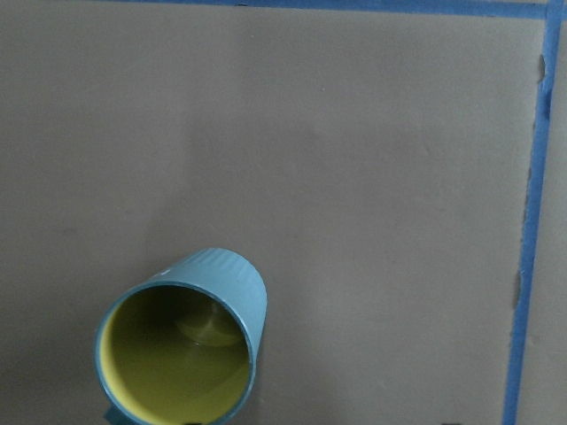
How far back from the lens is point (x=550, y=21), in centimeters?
27.1 centimeters
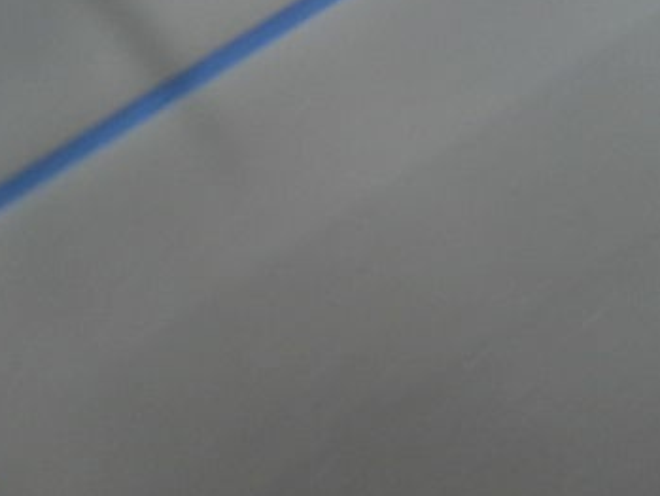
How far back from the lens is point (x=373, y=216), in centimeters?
36.9 centimeters
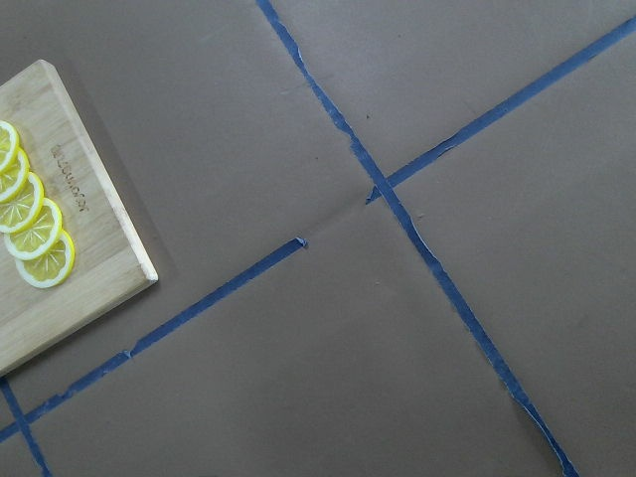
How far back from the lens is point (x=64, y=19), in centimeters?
44.9 centimeters
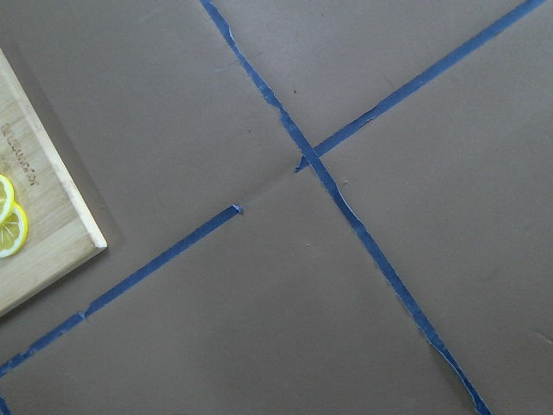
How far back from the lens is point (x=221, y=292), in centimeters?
37.2 centimeters
